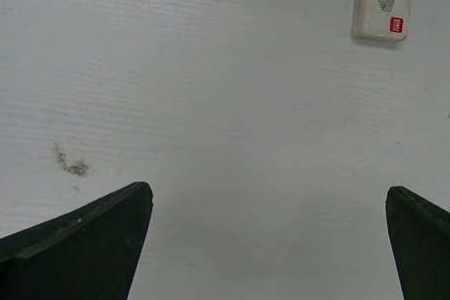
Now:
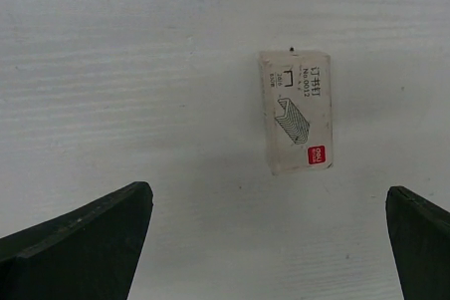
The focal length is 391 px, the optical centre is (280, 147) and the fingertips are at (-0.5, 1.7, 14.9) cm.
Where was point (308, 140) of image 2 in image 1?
[392, 10]
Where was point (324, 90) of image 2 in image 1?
out of view
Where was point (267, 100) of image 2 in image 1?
out of view
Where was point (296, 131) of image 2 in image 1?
out of view
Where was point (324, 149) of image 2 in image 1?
[402, 21]
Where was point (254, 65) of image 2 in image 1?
out of view
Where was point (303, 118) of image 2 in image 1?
out of view
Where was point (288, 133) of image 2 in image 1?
out of view
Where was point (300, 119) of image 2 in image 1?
out of view
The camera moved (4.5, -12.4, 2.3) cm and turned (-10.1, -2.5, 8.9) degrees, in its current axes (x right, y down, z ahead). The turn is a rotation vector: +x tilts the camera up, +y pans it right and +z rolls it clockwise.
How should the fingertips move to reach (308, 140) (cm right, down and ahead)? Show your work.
Match in image 1: (392, 10)
Lens distortion: small
Without the rotation = (392, 10) rotated by (10.1, 2.5, -8.9) degrees = (391, -95)
Shift in y = -95 - 140 = -235 px
Pixels from centre = -95 - 147 = -242 px
Depth = (focal length · move down - pixels from centre · move ahead) / shift = (391 · (-12.4) - (-242) · 2.3) / (-235) = (-4848.4 - (-556.6)) / (-235) = -4291.8 / (-235) = 18.3 cm
Right of the camera = (x - centre x) · depth / focal length = (308 - 280) · 18.3 / 391 = 1.3 cm
Down from the camera = (y - centre y) · depth / focal length = (140 - 147) · 18.3 / 391 = -0.3 cm
From the fingertips = (right, down, depth) - fingertips = (1.3, -0.3, 18.3) - (-0.5, 1.7, 14.9) = (1.8, -2.0, 3.4) cm
Between the fingers? no
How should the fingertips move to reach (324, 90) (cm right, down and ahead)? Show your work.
Match in image 1: out of view, so can't triangulate
Depth by eye ≈ 17.5 cm
Right of the camera = (x - centre x) · depth / focal length = (324 - 280) · 17.5 / 391 = 2.0 cm
Down from the camera = (y - centre y) · depth / focal length = (90 - 147) · 17.5 / 391 = -2.6 cm
From the fingertips = (right, down, depth) - fingertips = (2.0, -2.6, 17.5) - (-0.5, 1.7, 14.9) = (2.5, -4.3, 2.6) cm
Between the fingers? no
